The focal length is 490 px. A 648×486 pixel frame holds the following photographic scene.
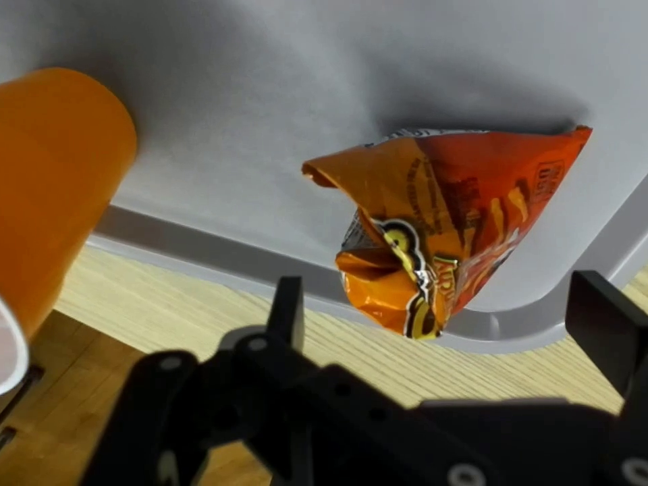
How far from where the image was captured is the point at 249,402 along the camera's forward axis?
10.8cm

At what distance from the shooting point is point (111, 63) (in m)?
0.219

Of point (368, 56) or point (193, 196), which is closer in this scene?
point (368, 56)

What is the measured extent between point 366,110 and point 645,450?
172 mm

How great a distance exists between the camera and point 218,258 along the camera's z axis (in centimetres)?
27.0

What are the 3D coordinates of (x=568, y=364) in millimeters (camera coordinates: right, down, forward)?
(153, 76, 304)

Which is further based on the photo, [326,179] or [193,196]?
[193,196]

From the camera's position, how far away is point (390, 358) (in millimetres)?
323

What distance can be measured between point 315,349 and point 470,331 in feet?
0.340

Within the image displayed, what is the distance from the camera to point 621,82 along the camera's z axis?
193 mm

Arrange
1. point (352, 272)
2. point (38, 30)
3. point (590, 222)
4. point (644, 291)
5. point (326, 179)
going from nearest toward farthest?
1. point (326, 179)
2. point (352, 272)
3. point (38, 30)
4. point (590, 222)
5. point (644, 291)

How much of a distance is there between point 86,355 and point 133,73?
1.626 meters

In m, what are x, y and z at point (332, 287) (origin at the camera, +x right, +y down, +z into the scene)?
(0.005, 0.025, 0.274)

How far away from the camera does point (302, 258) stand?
0.274 metres

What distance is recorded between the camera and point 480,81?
201mm

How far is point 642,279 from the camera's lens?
0.838 feet

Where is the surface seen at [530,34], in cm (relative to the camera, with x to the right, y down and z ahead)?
(8.0, -8.1, 18.7)

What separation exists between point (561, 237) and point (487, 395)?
5.51 inches

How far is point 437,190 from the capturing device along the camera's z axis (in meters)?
0.176

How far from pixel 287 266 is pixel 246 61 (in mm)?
111

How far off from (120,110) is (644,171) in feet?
0.778

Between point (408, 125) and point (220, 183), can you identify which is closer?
point (408, 125)

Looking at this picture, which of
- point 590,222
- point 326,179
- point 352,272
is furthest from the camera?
point 590,222
